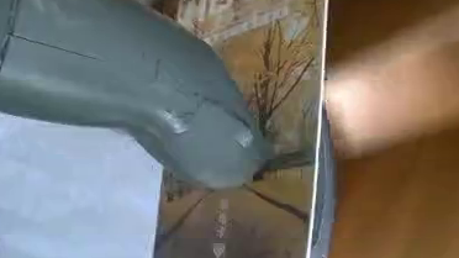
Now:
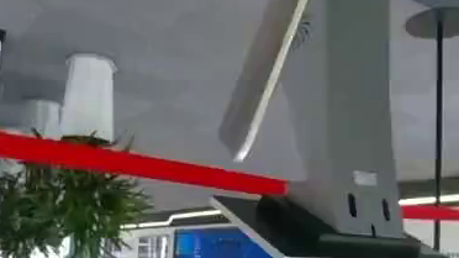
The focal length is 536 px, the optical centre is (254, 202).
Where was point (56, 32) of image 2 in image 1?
out of view
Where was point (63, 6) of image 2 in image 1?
out of view
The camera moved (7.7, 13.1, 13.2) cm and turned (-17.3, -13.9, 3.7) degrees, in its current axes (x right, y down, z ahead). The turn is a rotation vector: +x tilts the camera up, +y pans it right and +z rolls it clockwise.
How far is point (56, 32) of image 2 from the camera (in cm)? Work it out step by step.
Same point in image 1: out of view, so can't triangulate
Estimated depth ≈ 252.4 cm
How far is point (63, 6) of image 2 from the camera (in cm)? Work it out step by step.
Same point in image 1: out of view, so can't triangulate
Estimated depth ≈ 226.6 cm
